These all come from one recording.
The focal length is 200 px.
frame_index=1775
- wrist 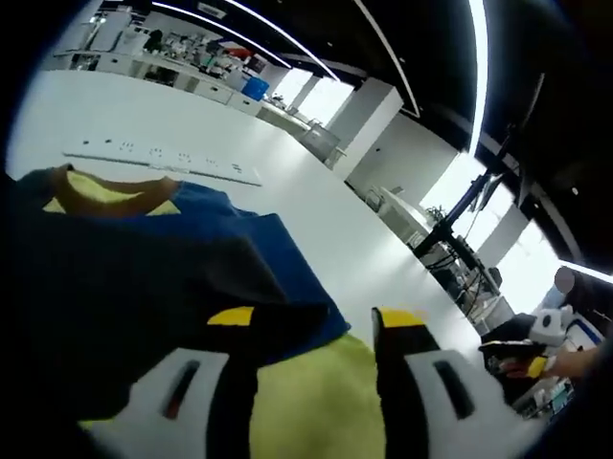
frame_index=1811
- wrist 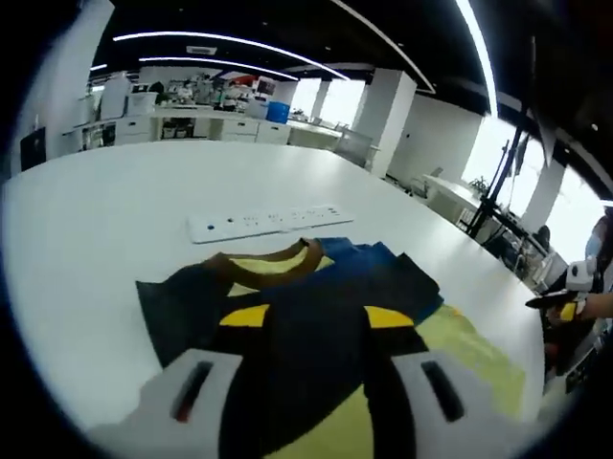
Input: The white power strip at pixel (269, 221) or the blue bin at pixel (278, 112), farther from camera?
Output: blue bin
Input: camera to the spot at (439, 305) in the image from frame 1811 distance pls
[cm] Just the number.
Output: 22.5
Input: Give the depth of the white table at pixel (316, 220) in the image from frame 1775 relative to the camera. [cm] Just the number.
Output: 31.4
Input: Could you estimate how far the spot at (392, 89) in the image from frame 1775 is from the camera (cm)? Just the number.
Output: 341.7
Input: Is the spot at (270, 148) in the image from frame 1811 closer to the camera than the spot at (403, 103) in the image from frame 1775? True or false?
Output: true
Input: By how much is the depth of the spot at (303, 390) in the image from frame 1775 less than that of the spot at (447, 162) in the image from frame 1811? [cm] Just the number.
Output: 369.9
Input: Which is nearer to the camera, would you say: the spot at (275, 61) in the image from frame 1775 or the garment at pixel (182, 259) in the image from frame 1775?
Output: garment at pixel (182, 259) in the image from frame 1775
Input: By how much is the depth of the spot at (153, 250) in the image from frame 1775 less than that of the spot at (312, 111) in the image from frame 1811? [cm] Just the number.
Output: 585.7
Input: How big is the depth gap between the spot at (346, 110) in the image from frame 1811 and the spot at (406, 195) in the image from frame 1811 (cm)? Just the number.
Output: 436.5
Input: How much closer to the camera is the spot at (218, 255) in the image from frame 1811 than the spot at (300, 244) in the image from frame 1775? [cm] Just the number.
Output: 3.2
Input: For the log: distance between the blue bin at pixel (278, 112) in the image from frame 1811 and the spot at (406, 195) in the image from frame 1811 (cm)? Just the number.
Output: 210.6
